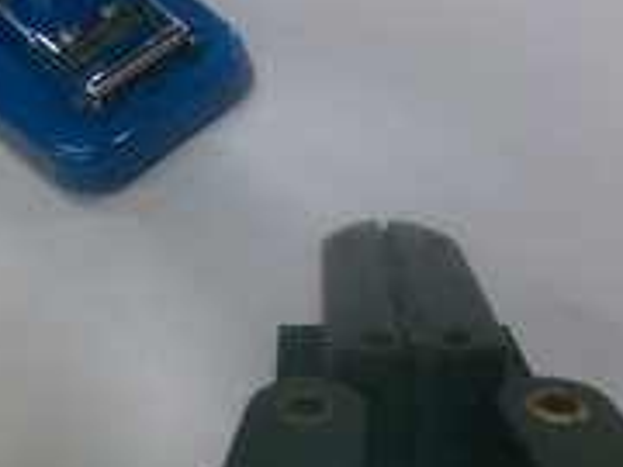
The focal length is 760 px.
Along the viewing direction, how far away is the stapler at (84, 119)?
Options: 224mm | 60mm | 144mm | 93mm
144mm
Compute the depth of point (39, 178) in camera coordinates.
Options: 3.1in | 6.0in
6.0in
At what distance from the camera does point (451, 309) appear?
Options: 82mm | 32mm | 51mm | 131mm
82mm
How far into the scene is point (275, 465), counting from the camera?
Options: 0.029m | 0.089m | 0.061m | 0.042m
0.061m
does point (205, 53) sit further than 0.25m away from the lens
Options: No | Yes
No
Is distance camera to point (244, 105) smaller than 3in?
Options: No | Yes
No
